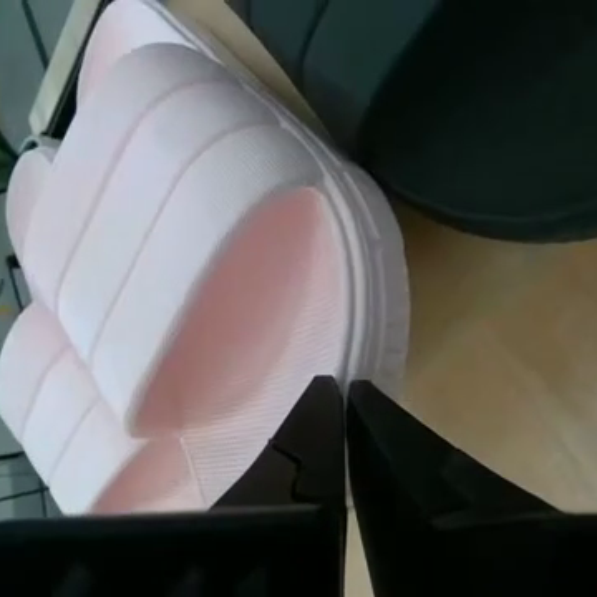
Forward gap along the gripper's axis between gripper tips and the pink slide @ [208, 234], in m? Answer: About 0.050m.
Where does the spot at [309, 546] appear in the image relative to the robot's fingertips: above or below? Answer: Below.
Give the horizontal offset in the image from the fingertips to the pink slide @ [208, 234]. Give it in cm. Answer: 3.4cm left.
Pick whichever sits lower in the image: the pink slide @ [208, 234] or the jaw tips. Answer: The jaw tips.
